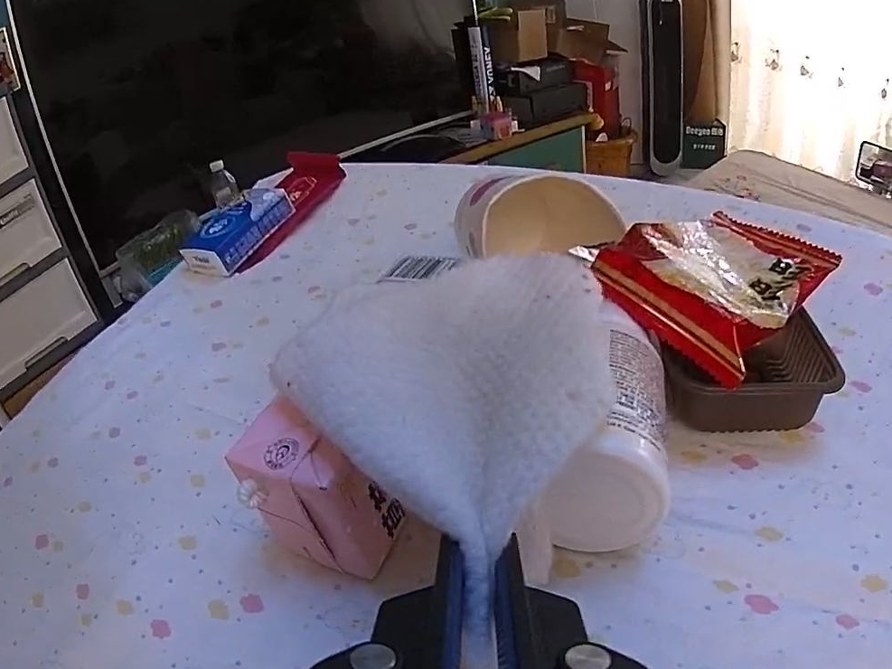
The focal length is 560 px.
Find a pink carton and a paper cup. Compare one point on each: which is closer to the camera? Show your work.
Pink carton: pixel (308, 487), depth ~ 14.2 cm
Paper cup: pixel (538, 211), depth ~ 21.1 cm
Comparison: 14.2 < 21.1
Answer: pink carton
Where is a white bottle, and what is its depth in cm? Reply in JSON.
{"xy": [612, 456], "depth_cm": 14.0}
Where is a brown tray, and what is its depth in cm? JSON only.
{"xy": [761, 384], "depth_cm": 17.6}
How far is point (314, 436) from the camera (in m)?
0.151
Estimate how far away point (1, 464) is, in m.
0.241
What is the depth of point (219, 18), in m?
1.110
